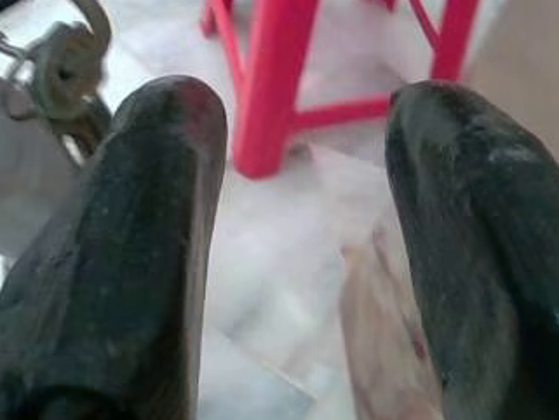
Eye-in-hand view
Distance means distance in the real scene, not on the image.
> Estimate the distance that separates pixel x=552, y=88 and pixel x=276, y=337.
66.0 cm
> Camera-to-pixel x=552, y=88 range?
29.7 cm
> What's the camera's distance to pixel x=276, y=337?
91.0 cm
